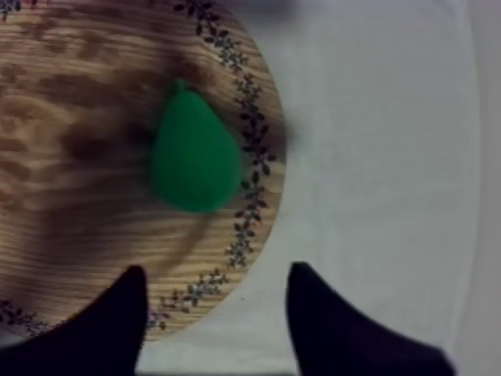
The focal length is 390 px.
Where is the pear at (195, 158) relative to the wooden board at (41, 89) in the image, left or right? right
When the pear at (195, 158) is moved to the wooden board at (41, 89), is the motion up or down in the image? up
Can you confirm whether the pear at (195, 158) is wider than 10cm? (yes/no) No
